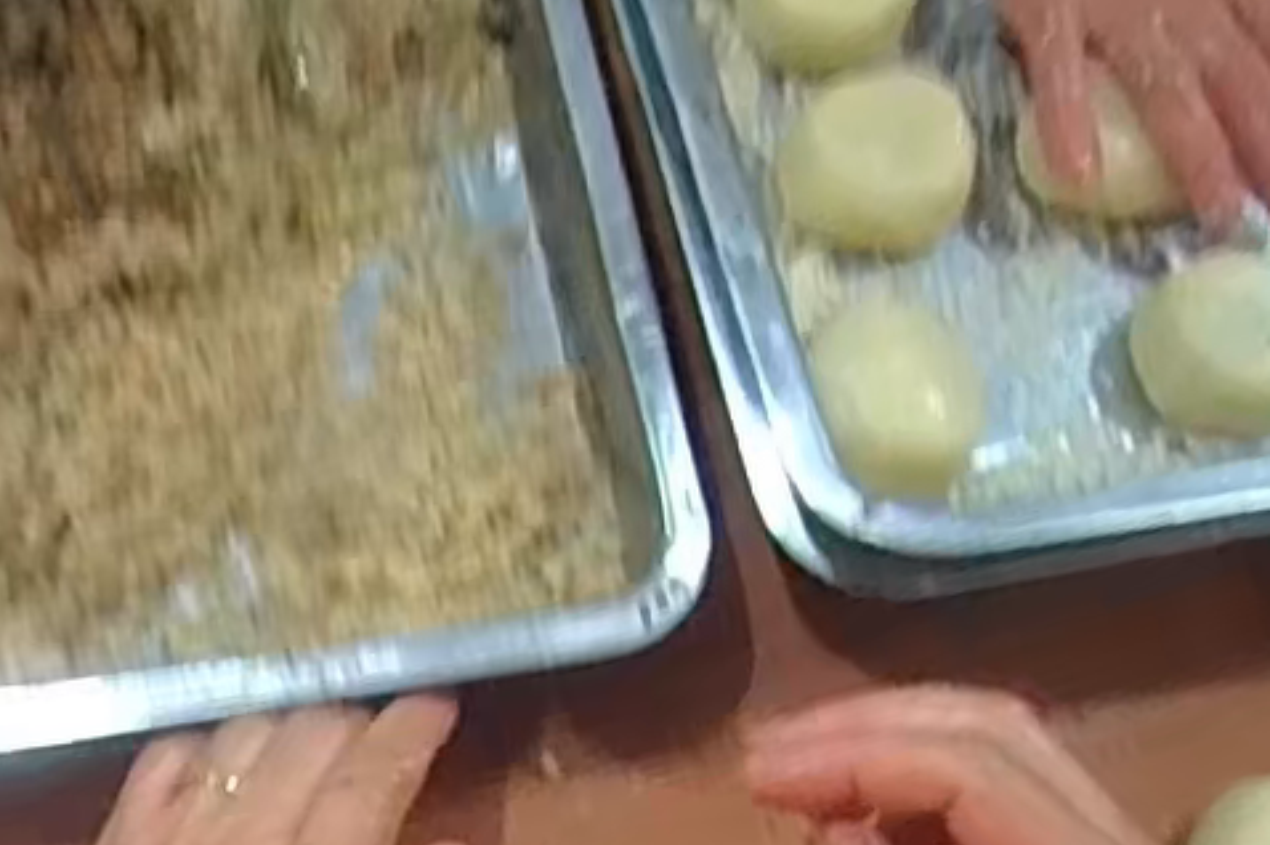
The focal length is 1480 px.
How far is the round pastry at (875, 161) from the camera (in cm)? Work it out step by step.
Opposite edges: (775, 161), (977, 161)
True size ≈ 6.3 cm
Apparent size = 977 − 775 = 202 px
Depth = focal length × true size / apparent size = 1480 × 6.3 / 202 = 46.2 cm
